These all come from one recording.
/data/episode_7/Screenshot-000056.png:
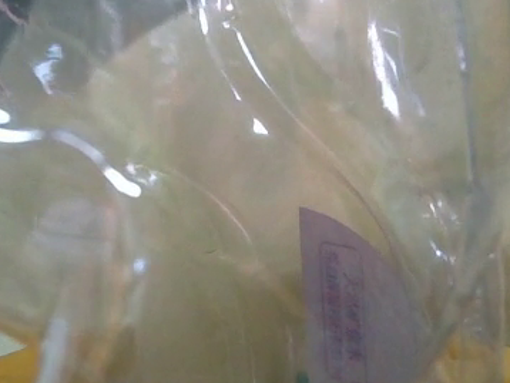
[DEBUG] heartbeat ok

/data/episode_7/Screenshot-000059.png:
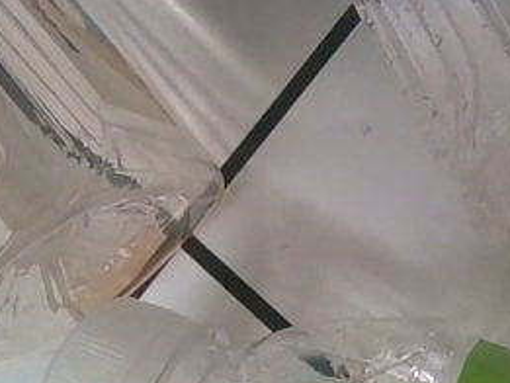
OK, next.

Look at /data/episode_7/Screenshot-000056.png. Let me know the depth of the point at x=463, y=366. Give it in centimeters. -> That's 7.5 cm.
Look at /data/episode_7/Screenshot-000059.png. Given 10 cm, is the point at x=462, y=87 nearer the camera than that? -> No
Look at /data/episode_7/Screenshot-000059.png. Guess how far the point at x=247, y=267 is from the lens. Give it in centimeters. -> About 16.8 cm from the camera.
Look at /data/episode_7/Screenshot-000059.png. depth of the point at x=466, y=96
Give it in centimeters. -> That's 15.4 cm.
